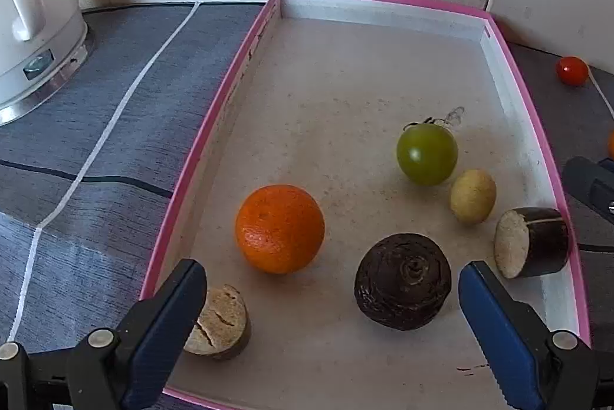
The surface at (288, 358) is 0cm above the table.
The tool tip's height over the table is 4cm.
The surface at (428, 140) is 3cm above the table.
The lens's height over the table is 16cm.
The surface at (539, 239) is 3cm above the table.
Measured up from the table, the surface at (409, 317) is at 2cm.
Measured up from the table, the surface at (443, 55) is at 0cm.
